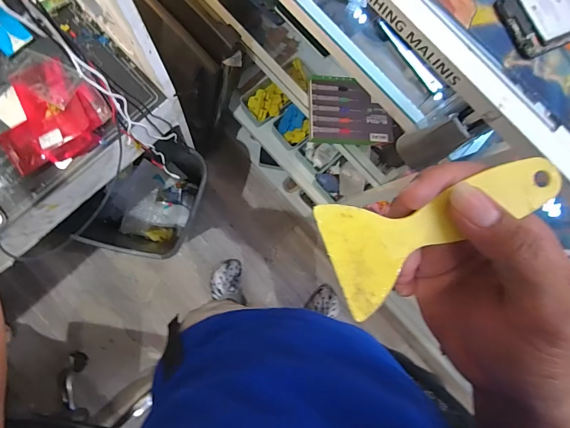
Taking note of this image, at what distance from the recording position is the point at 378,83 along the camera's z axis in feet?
1.904

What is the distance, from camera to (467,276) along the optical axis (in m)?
0.214

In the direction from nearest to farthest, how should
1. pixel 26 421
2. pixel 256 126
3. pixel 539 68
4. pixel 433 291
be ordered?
1. pixel 433 291
2. pixel 539 68
3. pixel 26 421
4. pixel 256 126

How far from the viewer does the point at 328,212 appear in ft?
0.560

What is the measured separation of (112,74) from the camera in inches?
23.31

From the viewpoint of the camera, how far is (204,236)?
4.333 feet

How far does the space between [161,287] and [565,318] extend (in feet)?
4.196

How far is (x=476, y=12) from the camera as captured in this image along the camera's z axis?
36.6 cm

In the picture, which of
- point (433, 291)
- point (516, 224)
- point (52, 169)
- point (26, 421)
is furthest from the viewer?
point (26, 421)

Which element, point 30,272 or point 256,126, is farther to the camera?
point 30,272

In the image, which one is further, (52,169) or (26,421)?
(26,421)

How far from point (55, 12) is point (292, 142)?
0.662 meters

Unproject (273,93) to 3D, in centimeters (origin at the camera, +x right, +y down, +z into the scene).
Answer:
(-3.9, -36.7, 103.1)

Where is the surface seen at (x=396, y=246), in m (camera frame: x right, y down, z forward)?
(0.052, 0.014, 0.176)

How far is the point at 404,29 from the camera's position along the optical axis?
371 millimetres

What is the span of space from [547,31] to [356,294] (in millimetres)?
379

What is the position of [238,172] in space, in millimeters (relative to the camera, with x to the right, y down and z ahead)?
(-185, -165, 1345)

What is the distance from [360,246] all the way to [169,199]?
3.613ft

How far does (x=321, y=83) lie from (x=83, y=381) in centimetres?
126.1

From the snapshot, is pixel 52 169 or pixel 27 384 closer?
pixel 52 169

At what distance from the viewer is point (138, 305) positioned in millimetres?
1275

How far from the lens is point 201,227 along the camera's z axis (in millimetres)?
1315

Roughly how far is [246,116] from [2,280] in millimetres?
1007
